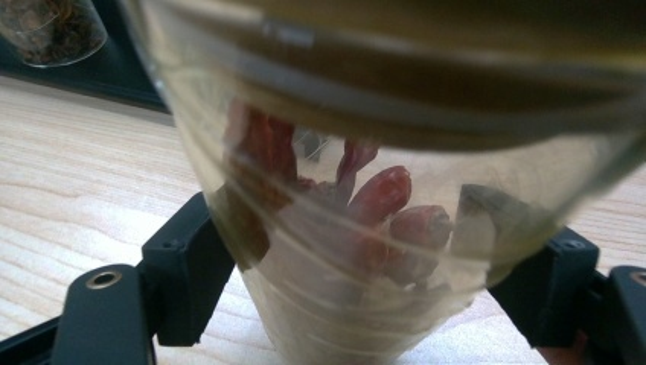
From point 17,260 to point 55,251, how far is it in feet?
0.054

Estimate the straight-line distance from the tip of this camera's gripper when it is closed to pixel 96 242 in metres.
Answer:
0.139

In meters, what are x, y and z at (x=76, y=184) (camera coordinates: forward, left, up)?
(0.190, 0.141, -0.001)

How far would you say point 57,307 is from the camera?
0.150 m

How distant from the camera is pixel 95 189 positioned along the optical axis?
18.8 centimetres

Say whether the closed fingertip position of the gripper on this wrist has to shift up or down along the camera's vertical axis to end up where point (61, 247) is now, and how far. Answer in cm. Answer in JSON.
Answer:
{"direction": "down", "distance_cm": 2.4}

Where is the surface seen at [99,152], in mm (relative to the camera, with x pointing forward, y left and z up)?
(204, 138, 19)

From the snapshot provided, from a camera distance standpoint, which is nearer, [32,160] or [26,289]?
[26,289]

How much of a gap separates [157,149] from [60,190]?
5.6 cm

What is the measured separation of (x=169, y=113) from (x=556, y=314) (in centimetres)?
23.1

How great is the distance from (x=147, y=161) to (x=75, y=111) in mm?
75

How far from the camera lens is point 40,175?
0.192 metres

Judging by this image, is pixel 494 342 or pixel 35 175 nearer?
pixel 494 342

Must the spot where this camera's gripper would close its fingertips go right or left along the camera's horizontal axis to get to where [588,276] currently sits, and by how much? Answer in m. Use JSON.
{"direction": "right", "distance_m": 0.047}

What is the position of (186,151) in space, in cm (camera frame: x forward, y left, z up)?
(20.5, 8.4, 2.0)

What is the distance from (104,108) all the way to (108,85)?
1.6 cm

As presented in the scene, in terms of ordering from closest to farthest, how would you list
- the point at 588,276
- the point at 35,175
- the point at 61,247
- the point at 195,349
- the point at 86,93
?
the point at 588,276
the point at 195,349
the point at 61,247
the point at 35,175
the point at 86,93

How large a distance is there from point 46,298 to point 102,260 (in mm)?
26

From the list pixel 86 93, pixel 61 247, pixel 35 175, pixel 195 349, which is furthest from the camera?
pixel 86 93

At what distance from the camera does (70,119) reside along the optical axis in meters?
0.220

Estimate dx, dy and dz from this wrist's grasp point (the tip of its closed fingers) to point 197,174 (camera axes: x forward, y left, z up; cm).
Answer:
(8.2, 8.2, 1.4)

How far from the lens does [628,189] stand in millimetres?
201

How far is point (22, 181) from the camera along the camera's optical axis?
19.0 cm

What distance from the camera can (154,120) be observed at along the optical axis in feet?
0.729

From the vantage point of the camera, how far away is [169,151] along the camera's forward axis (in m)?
0.207

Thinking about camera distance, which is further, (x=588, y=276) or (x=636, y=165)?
(x=636, y=165)

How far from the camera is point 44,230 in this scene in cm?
17.2
